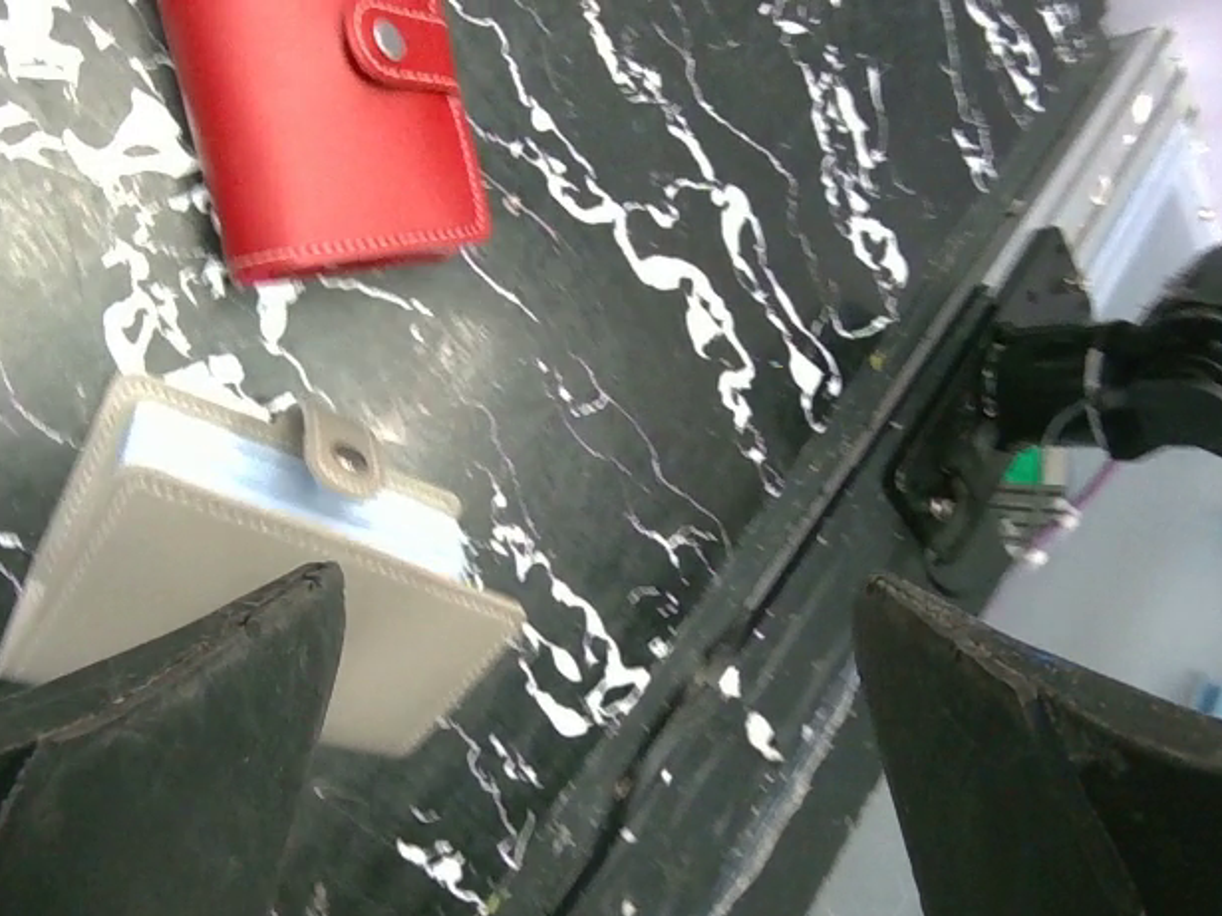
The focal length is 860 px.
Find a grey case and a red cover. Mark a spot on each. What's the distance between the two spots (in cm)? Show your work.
Grey case: pixel (169, 537), depth ≈ 18.2 cm
Red cover: pixel (316, 78), depth ≈ 21.5 cm
Offset in the image plane ≈ 11.5 cm
Depth offset = 21.5 - 18.2 = 3.3 cm
Straight-line distance = √(offset in the image plane² + depth offset²) = √(11.5² + 3.3²) = 12.0 cm
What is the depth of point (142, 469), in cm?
17.4
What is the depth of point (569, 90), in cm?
29.8
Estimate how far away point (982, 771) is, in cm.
10.0
